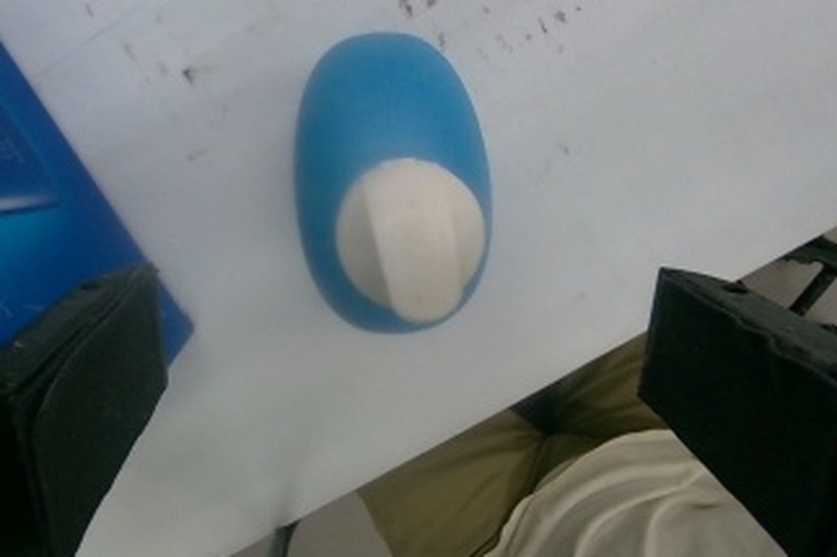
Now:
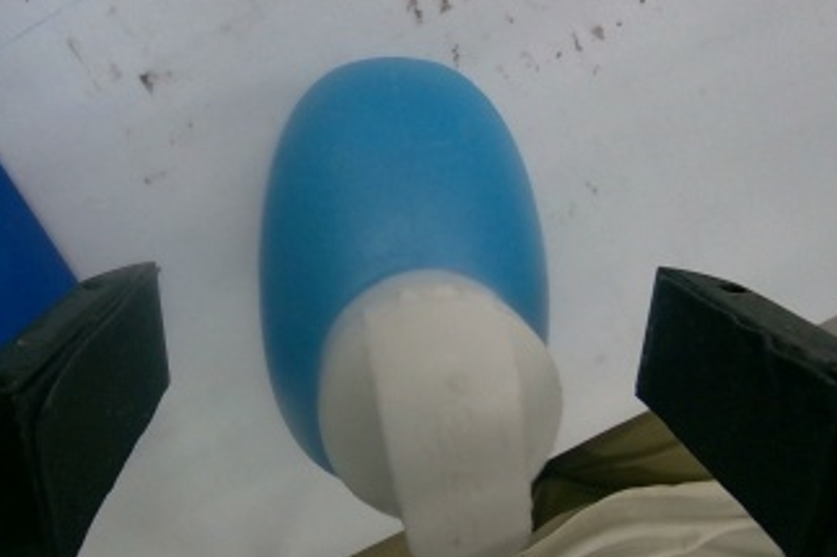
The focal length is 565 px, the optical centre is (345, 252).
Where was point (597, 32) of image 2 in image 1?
[559, 16]
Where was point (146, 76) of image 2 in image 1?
[187, 71]
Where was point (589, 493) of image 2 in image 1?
[592, 442]
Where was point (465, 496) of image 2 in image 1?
[420, 269]
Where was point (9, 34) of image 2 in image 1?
[77, 42]
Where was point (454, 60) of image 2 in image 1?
[440, 46]
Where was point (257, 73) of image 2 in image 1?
[278, 65]
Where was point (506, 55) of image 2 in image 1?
[484, 40]
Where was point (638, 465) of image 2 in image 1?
[636, 414]
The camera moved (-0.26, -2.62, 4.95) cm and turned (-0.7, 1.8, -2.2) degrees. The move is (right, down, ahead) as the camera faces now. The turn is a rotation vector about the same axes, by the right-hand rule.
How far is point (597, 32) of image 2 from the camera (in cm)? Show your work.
Match in image 1: (559, 16)
Lens distortion: small
Without the rotation = (559, 16) rotated by (0.7, -1.8, 2.2) degrees = (549, 19)
Parallax in x = 549 − 597 = -48 px
Pixels from centre = 549 − 345 = 204 px
Depth = (focal length × move right − pixels from centre × move ahead) ÷ parallax = (565 × (-0.26) − 204 × 4.95) ÷ (-48) = (-146.9 − 1009.8) ÷ (-48) = -1156.7 ÷ (-48) = 24.1 cm
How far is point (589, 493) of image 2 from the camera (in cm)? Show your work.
Match in image 1: (592, 442)
Lens distortion: small
Without the rotation = (592, 442) rotated by (0.7, -1.8, 2.2) degrees = (563, 441)
Parallax in y = 441 − 493 = -52 px
Pixels from centre = 441 − 252 = 189 px
Depth = (focal length × move down − pixels from centre × move ahead) ÷ parallax = (565 × (-2.62) − 189 × 4.95) ÷ (-52) = (-1480.3 − 935.55) ÷ (-52) = -2415.85 ÷ (-52) = 46.5 cm
